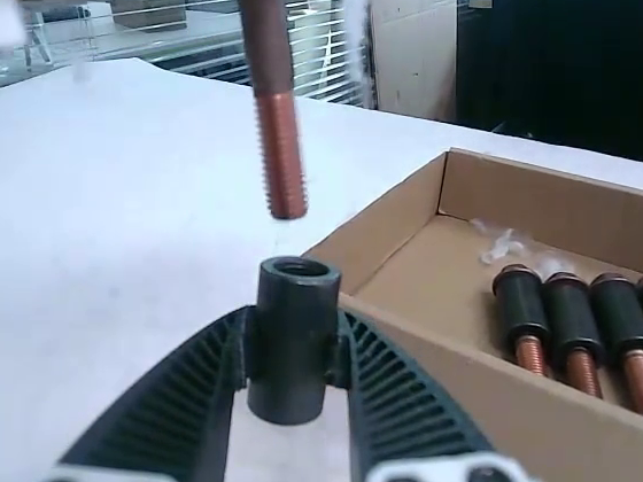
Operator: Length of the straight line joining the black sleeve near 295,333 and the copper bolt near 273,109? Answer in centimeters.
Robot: roughly 4.9 cm
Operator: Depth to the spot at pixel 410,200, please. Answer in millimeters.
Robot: roughly 279 mm
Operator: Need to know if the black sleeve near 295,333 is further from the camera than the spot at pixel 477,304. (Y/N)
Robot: N
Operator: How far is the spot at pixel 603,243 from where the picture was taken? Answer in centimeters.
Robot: roughly 25.7 cm
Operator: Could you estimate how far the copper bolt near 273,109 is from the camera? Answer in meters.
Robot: roughly 0.105 m
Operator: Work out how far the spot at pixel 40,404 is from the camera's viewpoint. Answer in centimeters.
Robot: roughly 19.2 cm
